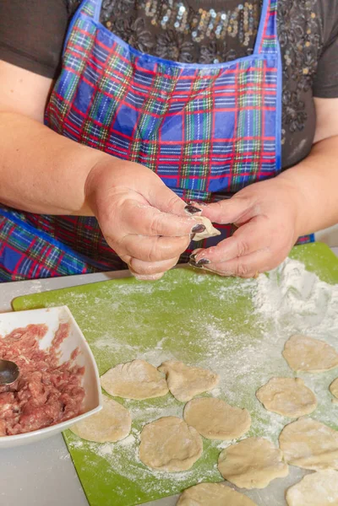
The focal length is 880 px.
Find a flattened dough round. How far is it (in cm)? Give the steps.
Location: (252, 463)
Endpoints: (218, 463), (286, 464)
Span in the image = √((286 − 218)² + (464 − 463)²) = 68 px
Physical span ≈ 7.3 cm
Depth = focal length × physical span / span in the image = 880 × 7.3 / 68 = 94.5 cm
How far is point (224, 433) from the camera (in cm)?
98.9
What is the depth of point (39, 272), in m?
1.251
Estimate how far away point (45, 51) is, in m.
1.144
